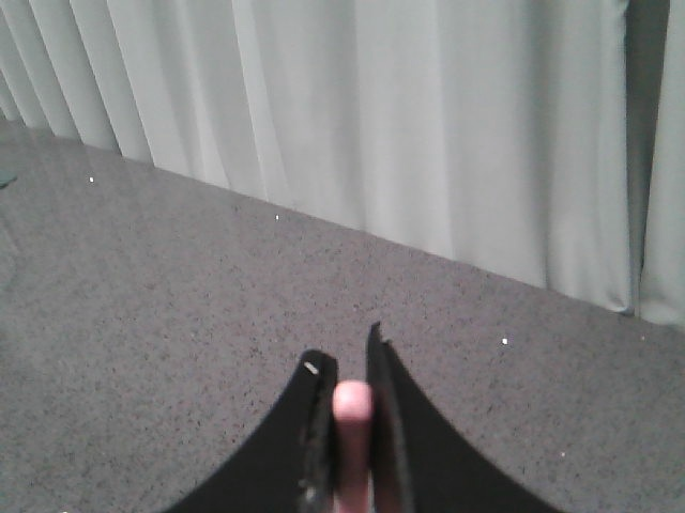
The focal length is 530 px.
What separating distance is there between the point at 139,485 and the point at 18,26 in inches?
37.81

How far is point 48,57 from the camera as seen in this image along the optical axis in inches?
40.68

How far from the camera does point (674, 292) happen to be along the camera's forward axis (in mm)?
516

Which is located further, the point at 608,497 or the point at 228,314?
the point at 228,314

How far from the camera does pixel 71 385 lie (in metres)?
0.545

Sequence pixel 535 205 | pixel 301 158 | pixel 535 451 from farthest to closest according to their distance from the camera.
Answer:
pixel 301 158
pixel 535 205
pixel 535 451

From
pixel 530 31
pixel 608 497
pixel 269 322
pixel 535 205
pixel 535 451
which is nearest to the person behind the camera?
pixel 608 497

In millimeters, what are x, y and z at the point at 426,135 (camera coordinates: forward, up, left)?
(591, 122, -98)

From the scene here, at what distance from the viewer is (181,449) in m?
0.470

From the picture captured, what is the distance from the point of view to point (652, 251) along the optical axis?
0.504 m

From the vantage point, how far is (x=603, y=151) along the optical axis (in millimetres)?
471

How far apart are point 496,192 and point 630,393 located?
0.233 metres

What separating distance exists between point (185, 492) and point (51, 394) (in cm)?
20.0

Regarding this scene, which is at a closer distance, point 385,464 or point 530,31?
point 385,464

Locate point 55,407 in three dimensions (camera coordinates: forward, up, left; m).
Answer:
(0.523, -0.161, 0.279)

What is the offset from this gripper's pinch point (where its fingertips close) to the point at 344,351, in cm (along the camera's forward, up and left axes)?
(43.3, -8.0, -0.2)

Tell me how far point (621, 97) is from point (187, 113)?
2.064 ft

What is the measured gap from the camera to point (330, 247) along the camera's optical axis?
71.2cm

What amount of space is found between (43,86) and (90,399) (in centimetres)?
80.6

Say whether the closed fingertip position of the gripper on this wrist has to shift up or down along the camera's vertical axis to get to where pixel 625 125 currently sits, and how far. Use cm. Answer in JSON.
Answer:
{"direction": "up", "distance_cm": 13.2}

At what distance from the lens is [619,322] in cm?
55.0

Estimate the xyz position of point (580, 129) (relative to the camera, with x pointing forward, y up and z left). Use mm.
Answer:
(487, 105, -221)

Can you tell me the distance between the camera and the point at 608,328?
54.5cm

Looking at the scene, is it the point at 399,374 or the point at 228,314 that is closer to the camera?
the point at 399,374

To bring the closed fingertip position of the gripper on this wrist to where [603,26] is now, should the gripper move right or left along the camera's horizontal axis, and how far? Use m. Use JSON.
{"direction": "right", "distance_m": 0.206}

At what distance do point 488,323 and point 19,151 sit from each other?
3.393 ft

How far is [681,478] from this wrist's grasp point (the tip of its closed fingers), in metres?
0.418
